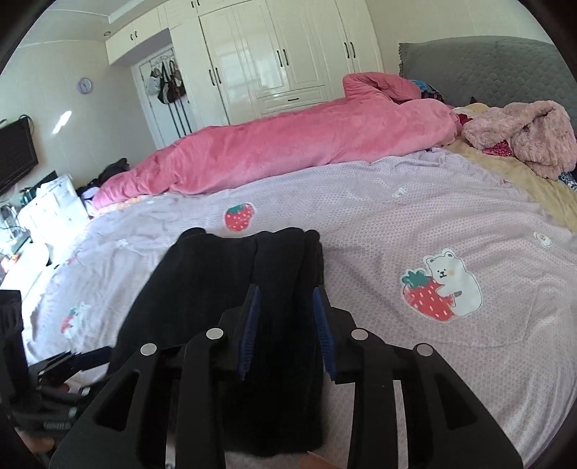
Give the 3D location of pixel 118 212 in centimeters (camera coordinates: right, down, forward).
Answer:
(-57.2, -8.4, 59.1)

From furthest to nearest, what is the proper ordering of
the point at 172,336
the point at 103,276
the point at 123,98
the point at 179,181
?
the point at 123,98, the point at 179,181, the point at 103,276, the point at 172,336

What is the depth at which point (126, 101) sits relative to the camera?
2100 mm

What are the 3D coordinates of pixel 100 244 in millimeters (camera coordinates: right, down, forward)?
(-516, 21, 451)

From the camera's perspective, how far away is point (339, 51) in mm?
1863

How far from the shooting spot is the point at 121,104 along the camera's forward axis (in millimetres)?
2015

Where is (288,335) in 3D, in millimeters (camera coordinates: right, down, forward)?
(1, 71, 150)

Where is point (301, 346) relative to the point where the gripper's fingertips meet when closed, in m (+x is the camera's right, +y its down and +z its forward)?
(0.010, 0.041, 0.016)

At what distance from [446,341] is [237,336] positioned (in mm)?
176

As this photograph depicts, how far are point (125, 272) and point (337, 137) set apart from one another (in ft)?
1.67

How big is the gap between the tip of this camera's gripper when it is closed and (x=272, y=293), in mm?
51

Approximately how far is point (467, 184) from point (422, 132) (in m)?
0.21

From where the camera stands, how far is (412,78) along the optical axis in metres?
1.24

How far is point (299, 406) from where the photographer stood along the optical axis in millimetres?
110

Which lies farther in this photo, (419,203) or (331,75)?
(331,75)

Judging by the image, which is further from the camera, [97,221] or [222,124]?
[222,124]

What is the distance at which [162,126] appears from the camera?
9.152 feet

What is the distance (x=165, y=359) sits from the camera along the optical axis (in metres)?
0.06

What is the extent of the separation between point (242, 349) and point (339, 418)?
111 millimetres

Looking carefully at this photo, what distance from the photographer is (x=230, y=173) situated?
47.1cm

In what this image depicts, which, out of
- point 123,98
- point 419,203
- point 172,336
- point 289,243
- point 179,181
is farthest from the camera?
point 123,98

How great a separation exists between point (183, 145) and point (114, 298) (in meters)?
0.49

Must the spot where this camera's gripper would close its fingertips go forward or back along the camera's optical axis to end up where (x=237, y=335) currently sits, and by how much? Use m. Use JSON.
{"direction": "back", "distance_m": 0.050}

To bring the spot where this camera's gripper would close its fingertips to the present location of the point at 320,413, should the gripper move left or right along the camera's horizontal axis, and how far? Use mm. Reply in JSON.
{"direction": "right", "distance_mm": 22}

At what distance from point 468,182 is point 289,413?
17.92 inches

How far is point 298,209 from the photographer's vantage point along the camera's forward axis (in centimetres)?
35.5
